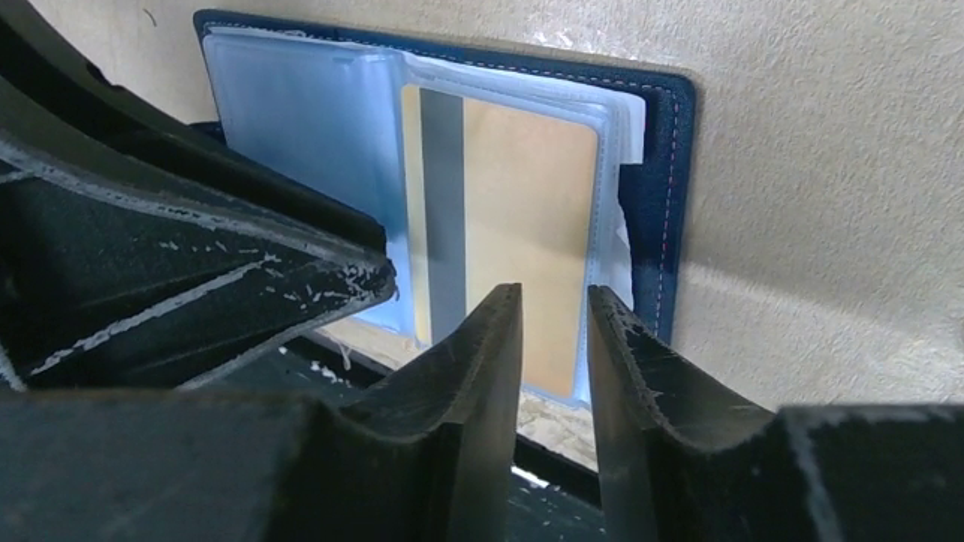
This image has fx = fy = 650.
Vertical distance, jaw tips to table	30 mm
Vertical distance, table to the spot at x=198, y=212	63 mm
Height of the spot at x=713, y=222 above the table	0 mm
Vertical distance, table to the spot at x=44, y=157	83 mm
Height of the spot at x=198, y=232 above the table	61 mm
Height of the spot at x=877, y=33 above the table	0 mm
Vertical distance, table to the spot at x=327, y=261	40 mm
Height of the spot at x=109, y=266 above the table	76 mm
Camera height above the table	133 mm
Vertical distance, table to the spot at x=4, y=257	89 mm
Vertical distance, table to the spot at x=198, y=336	66 mm
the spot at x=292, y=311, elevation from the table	49 mm
